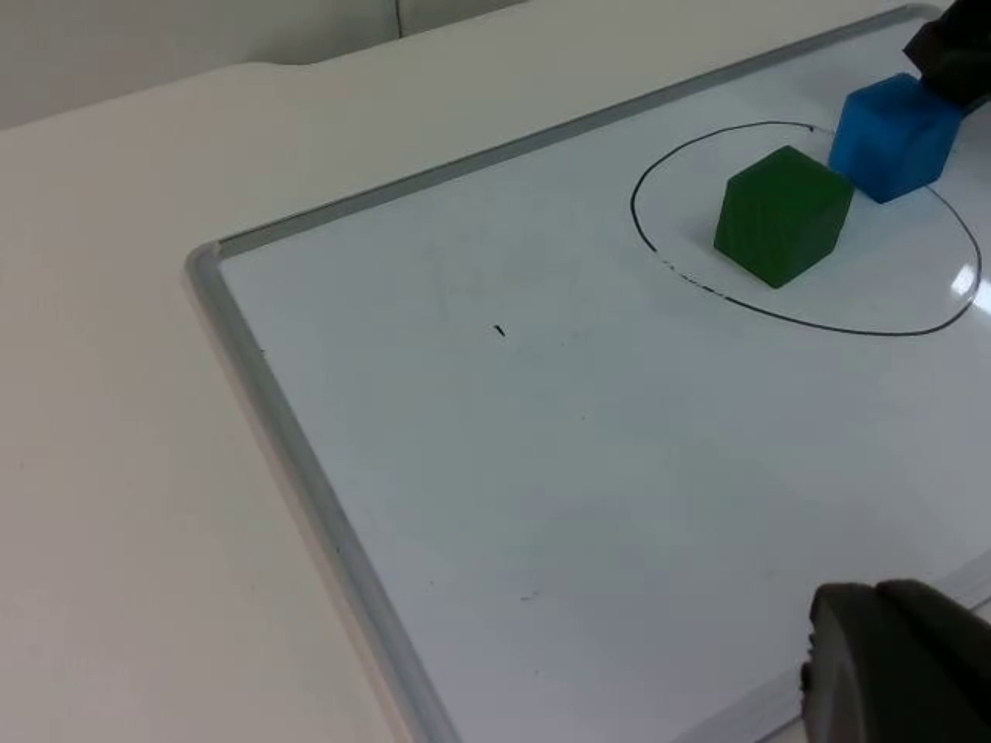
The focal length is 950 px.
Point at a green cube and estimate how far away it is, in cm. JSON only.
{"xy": [781, 219], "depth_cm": 51.3}
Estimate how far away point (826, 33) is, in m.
0.723
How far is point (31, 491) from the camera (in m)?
0.462
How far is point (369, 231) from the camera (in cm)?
58.5
